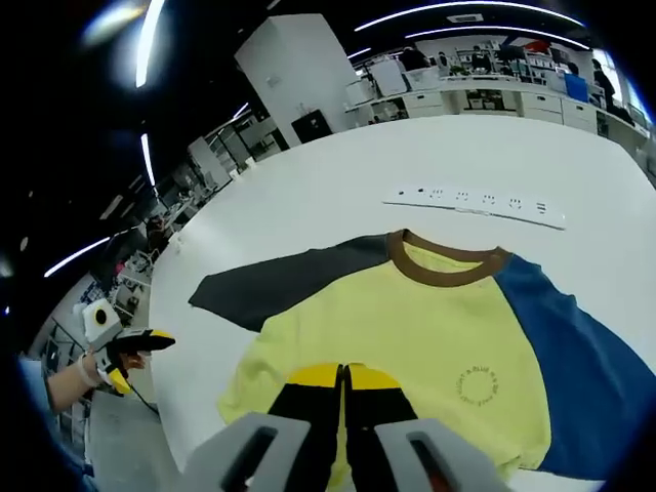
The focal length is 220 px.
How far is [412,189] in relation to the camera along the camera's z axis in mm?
339

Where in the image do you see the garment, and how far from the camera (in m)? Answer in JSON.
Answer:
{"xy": [410, 328], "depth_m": 0.181}

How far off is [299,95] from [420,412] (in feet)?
9.857

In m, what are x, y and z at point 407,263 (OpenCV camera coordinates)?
(0.075, 0.002, 0.232)

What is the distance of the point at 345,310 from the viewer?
226 mm

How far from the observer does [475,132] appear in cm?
42.0

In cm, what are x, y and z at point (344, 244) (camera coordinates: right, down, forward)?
(0.8, -2.6, 30.6)

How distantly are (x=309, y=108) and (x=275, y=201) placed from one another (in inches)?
93.19

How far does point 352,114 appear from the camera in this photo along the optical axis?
2237 millimetres

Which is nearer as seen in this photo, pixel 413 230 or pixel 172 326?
pixel 413 230

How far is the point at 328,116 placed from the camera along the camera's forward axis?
219.7cm

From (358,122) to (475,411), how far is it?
2898mm

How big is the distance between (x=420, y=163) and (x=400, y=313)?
34.6 centimetres

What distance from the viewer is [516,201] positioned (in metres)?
0.222

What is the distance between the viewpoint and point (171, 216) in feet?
11.955

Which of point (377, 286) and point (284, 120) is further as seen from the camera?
point (284, 120)

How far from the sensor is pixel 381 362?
0.171 meters

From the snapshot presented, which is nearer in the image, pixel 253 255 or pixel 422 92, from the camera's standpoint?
pixel 253 255

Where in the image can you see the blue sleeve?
[575, 388]
